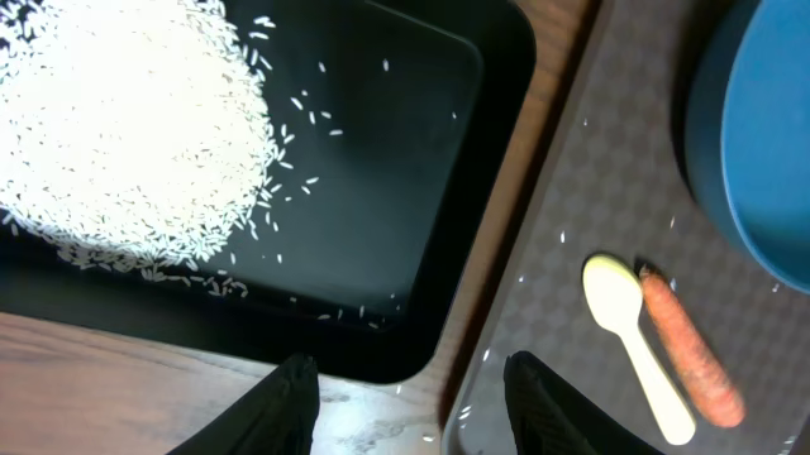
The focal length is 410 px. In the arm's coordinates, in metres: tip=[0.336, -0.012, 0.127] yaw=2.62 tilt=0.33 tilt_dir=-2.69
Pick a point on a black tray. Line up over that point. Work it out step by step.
Black tray: pixel (372, 239)
Going straight down, the gripper lands at: (360, 245)
Error right in the picture ≈ 0.006 m
Error up in the picture ≈ 0.003 m
Picture right, in the arm's axes = (cos(yaw), sin(yaw)) = (cos(2.62), sin(2.62)) = (-0.867, 0.498)
Picture up, in the arm's axes = (-sin(yaw), cos(yaw)) = (-0.498, -0.867)
Move = error right × picture right + error up × picture up = 0.006 × (-0.867, 0.498) + 0.003 × (-0.498, -0.867) = (-0.007, 0.000) m
New position = tip + move = (0.336, -0.012) + (-0.007, 0.000) = (0.329, -0.012) m
Length of the move = √((-0.007)² + 0.000²) = 0.007 m
Lined up before the move (within 0.02 m)? 0.007 < 0.02, so yes
